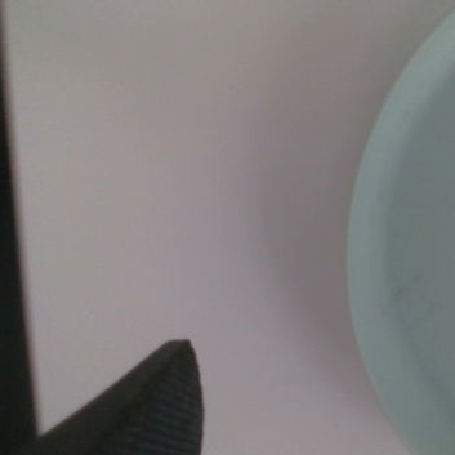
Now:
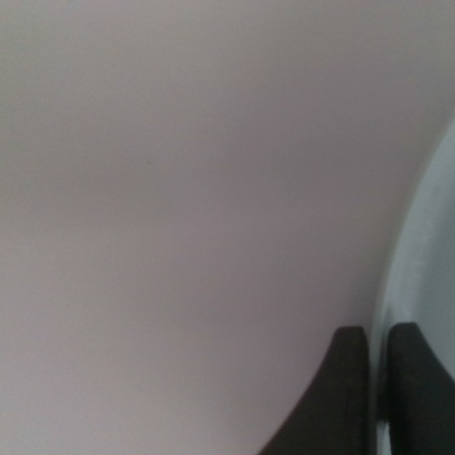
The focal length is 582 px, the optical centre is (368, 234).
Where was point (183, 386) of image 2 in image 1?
[242, 256]
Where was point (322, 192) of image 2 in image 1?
[337, 137]
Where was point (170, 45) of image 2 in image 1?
[247, 40]
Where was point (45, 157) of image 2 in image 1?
[168, 105]
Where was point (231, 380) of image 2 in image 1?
[272, 256]
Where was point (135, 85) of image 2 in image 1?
[225, 63]
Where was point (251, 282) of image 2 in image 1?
[289, 193]
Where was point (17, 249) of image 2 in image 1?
[148, 161]
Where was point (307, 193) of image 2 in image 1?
[327, 137]
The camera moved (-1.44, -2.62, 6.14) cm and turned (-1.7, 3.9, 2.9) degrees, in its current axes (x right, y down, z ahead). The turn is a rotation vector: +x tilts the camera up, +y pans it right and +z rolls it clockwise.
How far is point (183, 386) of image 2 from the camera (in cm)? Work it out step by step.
Same point in image 1: (242, 256)
Lens distortion: small
Corrected for the turn = (242, 256) rotated by (1.7, -3.9, -2.9) degrees = (201, 246)
Parallax in y = 246 − 386 = -140 px
Pixels from centre = 246 − 234 = 12 px
Depth = (focal length × move down − pixels from centre × move ahead) / parallax = (582 × (-2.62) − 12 × 6.14) / (-140) = (-1524.84 − 73.68) / (-140) = -1598.52 / (-140) = 11.4 cm
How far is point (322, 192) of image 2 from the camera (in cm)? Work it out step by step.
Same point in image 1: (337, 137)
Lens distortion: small
Corrected for the turn = (337, 137) rotated by (1.7, -3.9, -2.9) degrees = (291, 121)
Parallax in y = 121 − 192 = -71 px
Pixels from centre = 121 − 234 = -113 px
Depth = (focal length × move down − pixels from centre × move ahead) / parallax = (582 × (-2.62) − (-113) × 6.14) / (-71) = (-1524.84 − (-693.82)) / (-71) = -831.02 / (-71) = 11.7 cm
